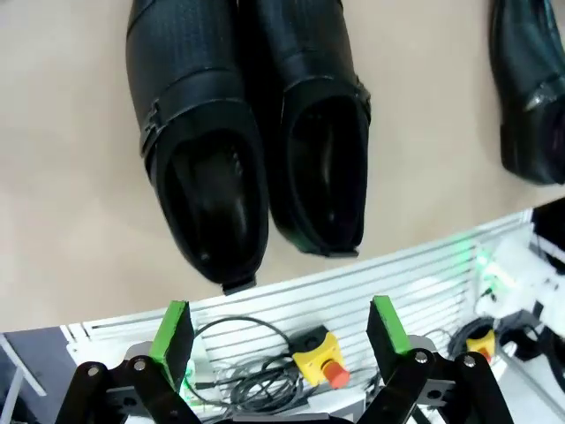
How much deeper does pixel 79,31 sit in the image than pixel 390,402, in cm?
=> around 11.5 cm
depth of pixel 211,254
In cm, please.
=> around 20.4 cm
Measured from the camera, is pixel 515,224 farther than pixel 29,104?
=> yes
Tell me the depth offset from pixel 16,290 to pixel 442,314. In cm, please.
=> around 42.0 cm
